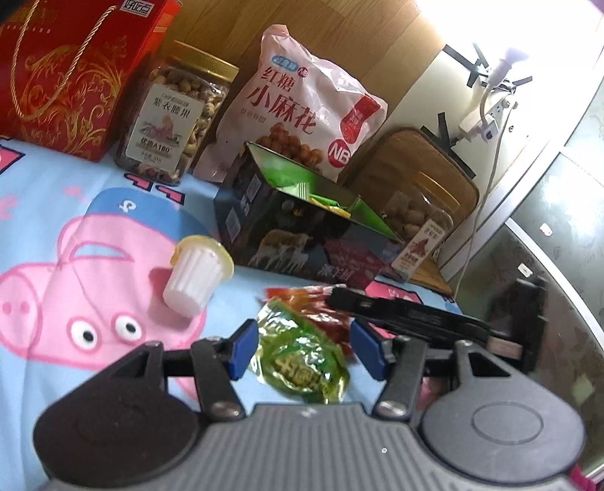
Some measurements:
larger camera distance the nut jar at (177, 117) or the pink snack bag at (302, 101): the pink snack bag
the white jelly cup at (196, 275) camera range: 0.172 m
the green snack packet at (302, 358)-the red-orange packet at (320, 305) closer to camera: the green snack packet
